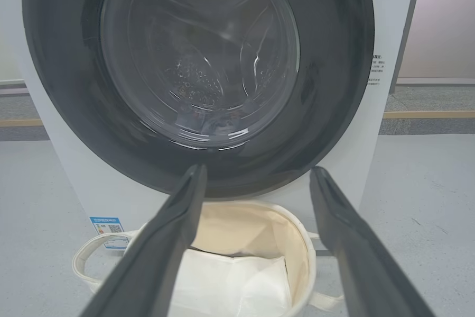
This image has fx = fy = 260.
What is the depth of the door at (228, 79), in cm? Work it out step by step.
Actual size ≈ 46.5 cm
Edges: (40, 79), (368, 79)
Size in pixels = 368 - 40 = 328 px
Depth = focal length * actual size / size in pixels = 260 * 46.5 / 328 = 36.9 cm
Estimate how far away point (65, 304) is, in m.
0.55
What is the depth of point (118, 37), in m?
0.40
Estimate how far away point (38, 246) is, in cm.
69.0
